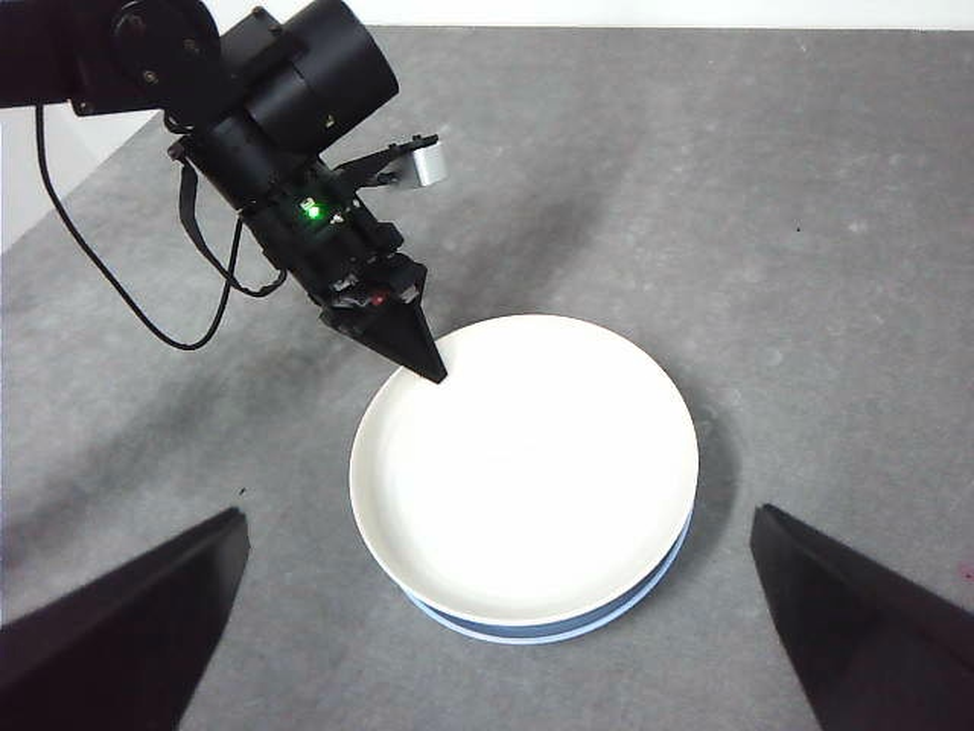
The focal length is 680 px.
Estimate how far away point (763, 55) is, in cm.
67.3
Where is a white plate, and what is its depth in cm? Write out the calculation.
Pixel: (525, 474)
Edges: (352, 470), (694, 470)
Span in pixels = 694 − 352 = 342 px
True span ≈ 20.2 cm
Depth = focal length × true span ÷ span in pixels = 680 × 20.2 ÷ 342 = 40.2 cm
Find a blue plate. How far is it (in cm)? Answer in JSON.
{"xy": [518, 625], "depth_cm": 35.9}
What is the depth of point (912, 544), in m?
0.374
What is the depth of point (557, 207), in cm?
60.4
